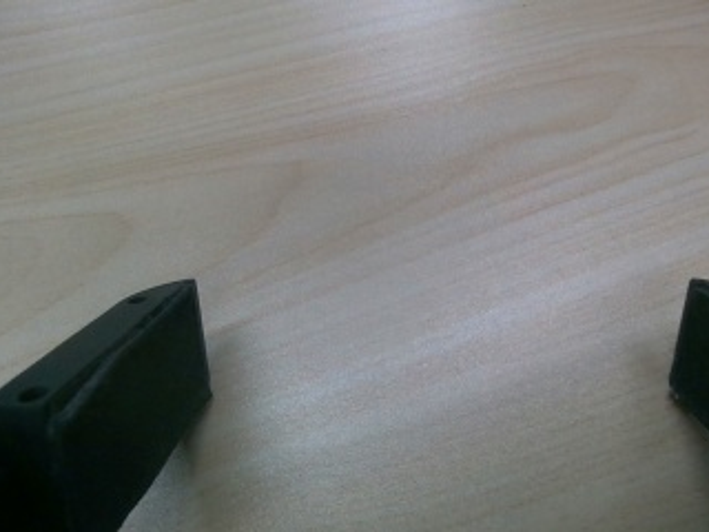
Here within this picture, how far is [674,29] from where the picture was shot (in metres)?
0.145

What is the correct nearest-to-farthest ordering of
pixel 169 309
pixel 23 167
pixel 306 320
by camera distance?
1. pixel 169 309
2. pixel 306 320
3. pixel 23 167

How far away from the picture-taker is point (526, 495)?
0.090 m

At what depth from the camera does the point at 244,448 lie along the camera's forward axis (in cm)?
9.7

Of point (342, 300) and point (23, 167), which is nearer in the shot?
point (342, 300)

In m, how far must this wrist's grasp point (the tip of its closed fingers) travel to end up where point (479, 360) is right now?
0.019

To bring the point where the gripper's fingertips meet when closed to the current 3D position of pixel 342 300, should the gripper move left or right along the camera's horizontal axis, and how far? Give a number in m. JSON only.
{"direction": "left", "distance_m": 0.021}

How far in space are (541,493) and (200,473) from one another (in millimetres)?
66

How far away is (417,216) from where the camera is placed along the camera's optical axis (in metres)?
0.119

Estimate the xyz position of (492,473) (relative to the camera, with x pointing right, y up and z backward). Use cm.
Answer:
(2.7, -4.1, -9.2)

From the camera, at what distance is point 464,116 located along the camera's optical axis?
13.3cm

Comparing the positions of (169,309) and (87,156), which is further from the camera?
(87,156)

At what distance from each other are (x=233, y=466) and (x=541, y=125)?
114 mm

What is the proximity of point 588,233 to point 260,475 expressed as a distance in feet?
0.302

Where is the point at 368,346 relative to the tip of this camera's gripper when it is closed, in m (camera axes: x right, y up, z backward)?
(-0.015, -0.010, 0.007)

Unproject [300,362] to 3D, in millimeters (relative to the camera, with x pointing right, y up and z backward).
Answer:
(-11, -21, -104)

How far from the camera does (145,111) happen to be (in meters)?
0.140

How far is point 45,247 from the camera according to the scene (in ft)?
0.397

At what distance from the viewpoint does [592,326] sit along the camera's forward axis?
104 millimetres

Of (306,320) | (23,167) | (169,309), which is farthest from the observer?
(23,167)

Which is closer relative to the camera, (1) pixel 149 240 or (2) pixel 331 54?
(1) pixel 149 240

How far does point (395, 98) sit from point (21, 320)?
108 millimetres

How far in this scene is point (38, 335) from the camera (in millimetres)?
111

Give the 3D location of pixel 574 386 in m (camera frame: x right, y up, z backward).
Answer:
(0.047, -0.026, -0.098)

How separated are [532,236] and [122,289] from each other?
0.321 ft

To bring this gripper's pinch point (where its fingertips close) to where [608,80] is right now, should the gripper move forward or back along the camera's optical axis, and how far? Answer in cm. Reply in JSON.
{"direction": "forward", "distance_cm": 2.4}
